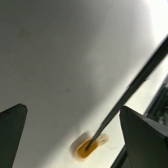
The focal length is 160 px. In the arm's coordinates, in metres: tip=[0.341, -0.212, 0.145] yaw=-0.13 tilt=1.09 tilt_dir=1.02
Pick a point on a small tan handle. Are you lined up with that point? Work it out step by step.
Small tan handle: pixel (86, 149)
Spot straight below the gripper: (23, 104)
Error right in the image: about 0.128 m
Error up in the image: about -0.092 m
Image right, in the arm's axes = (cos(yaw), sin(yaw)) = (cos(-0.13), sin(-0.13)) = (0.992, -0.130)
Image up, in the arm's axes = (-sin(yaw), cos(yaw)) = (0.130, 0.992)
Move = error right * image right + error up * image up = 0.128 * (0.992, -0.130) + (-0.092) * (0.130, 0.992) = (0.115, -0.108) m
Target = tip + move = (0.341, -0.212) + (0.115, -0.108) = (0.456, -0.320) m
Distance to move = sqrt(0.115^2 + (-0.108)^2) = 0.158 m
Lined up (within 0.02 m)? 0.158 >= 0.02, so no
